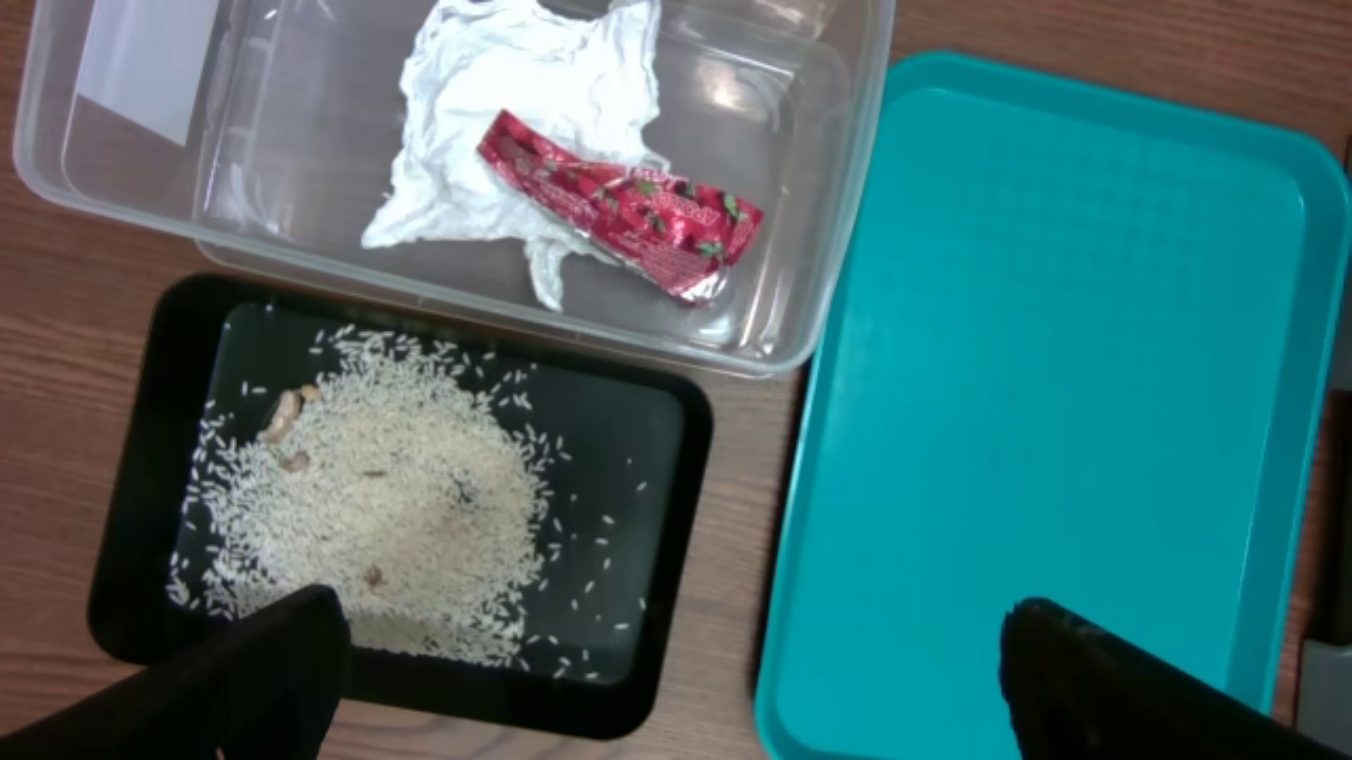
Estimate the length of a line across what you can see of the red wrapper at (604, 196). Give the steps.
True size: about 13.2 cm
Opposite edges: (486, 137), (735, 262)
Size in pixels = sqrt((735 - 486)^2 + (262 - 137)^2) = 279 px
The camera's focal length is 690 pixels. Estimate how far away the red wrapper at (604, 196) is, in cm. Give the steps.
Depth = focal length * true size / size in pixels = 690 * 13.2 / 279 = 32.6 cm
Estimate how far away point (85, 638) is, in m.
0.35
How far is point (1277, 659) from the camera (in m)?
0.40
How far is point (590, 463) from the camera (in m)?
0.37
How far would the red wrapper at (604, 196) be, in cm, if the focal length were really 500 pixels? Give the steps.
Depth = focal length * true size / size in pixels = 500 * 13.2 / 279 = 23.7 cm
